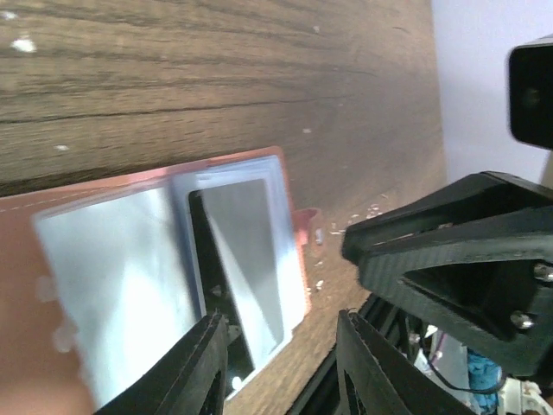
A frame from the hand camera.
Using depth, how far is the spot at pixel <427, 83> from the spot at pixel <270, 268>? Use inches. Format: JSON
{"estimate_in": 19}
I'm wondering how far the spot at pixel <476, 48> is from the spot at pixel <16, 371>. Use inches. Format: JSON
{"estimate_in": 28}
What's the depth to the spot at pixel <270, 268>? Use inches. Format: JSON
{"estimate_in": 7}
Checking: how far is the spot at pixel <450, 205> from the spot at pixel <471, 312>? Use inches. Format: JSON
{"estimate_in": 2}
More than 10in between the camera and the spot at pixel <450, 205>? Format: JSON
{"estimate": false}
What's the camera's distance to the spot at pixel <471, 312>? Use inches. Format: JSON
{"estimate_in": 5}
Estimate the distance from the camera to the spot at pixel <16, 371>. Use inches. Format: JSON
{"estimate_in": 4}
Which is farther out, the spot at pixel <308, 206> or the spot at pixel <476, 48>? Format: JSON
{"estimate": "spot at pixel <476, 48>"}
